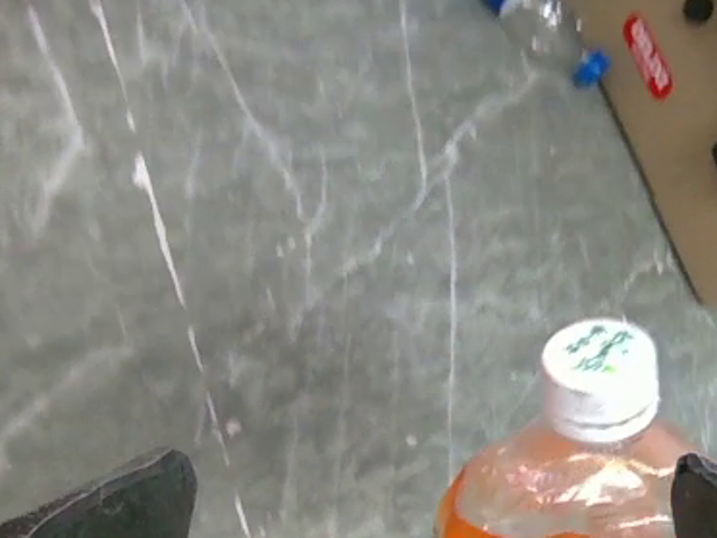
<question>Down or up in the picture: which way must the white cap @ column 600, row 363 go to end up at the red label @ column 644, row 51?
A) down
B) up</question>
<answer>B</answer>
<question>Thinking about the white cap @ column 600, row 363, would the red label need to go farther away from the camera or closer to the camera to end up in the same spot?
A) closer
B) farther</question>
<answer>A</answer>
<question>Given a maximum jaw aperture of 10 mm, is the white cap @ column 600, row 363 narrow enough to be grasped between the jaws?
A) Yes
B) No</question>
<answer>B</answer>
